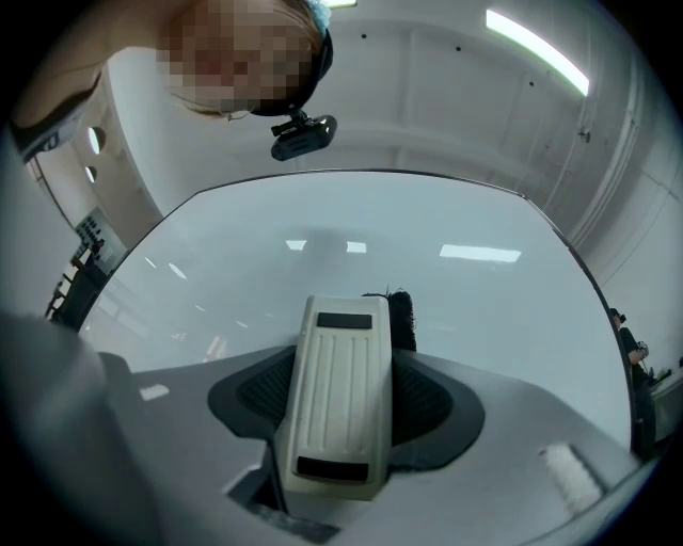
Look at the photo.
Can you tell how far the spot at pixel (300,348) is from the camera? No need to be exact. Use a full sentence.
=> The distance from the camera to the spot at pixel (300,348) is 3 in.
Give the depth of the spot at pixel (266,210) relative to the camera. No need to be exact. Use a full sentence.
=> The camera is separated from the spot at pixel (266,210) by 11 in.
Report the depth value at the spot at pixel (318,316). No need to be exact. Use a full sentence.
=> The range from the camera to the spot at pixel (318,316) is 4 in.
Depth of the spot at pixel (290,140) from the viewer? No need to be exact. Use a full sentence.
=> The spot at pixel (290,140) sits 6 in from the camera.
